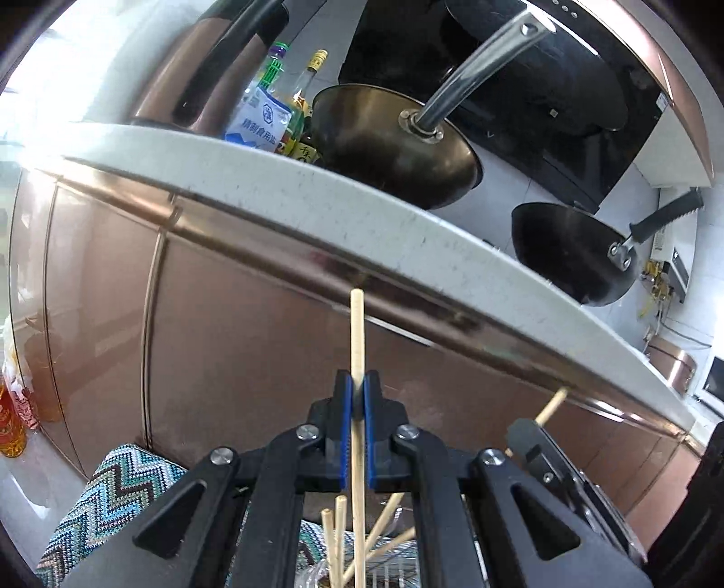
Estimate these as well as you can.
- How much distance separates the camera from the spot at column 379, row 128?
- Estimated at 12.8 inches.
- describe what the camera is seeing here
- A black gripper with blue pads holds a thin pale stick upright in a kitchen, with pans and bottles on a counter above brown cabinets.
- I want the one farther from the camera, the counter @ column 316, row 199 or the pale chopstick @ column 357, row 334.
- The counter lies farther out.
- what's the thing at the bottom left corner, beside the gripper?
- zigzag-patterned fabric
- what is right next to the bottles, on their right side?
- a pan with a metal handle
- What is the distance between the camera and the spot at column 465, row 159?
- Somewhere near 13.7 inches.
